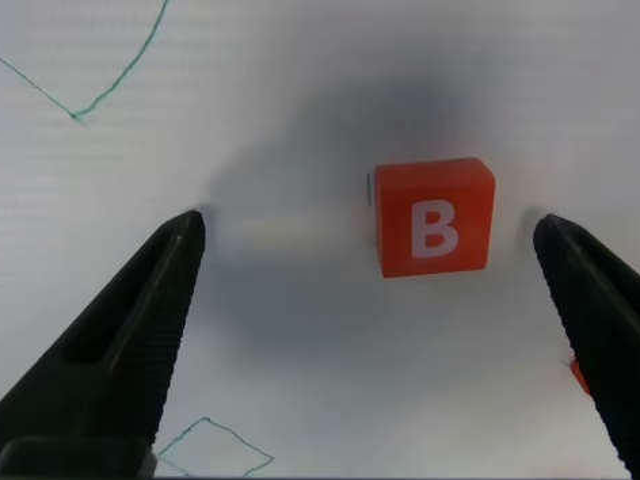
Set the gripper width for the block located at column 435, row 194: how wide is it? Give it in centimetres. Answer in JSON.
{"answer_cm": 3.0}

